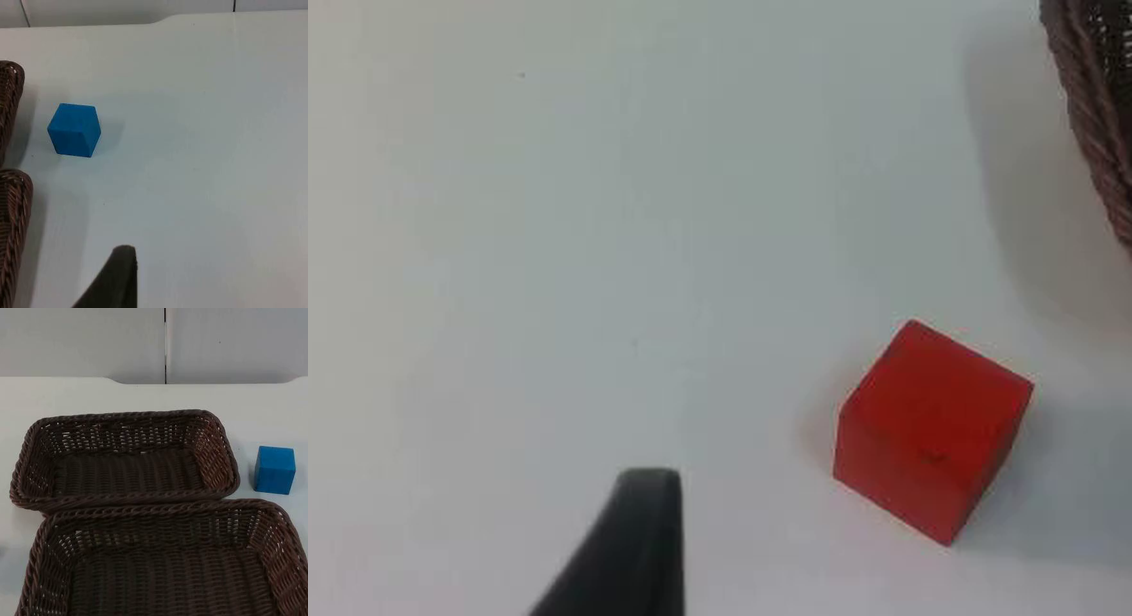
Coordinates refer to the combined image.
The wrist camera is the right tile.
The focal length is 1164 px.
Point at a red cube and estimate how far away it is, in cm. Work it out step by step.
Pixel: (934, 428)
Edge pixels: (879, 504), (974, 353)
Apparent size = sqrt((974 - 879)**2 + (504 - 353)**2) = 178 px
Actual size ~ 6.4 cm
Depth = focal length * actual size / apparent size = 1164 * 6.4 / 178 = 41.9 cm
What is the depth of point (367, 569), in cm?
41.0
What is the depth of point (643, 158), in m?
0.537
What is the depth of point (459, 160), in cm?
53.8
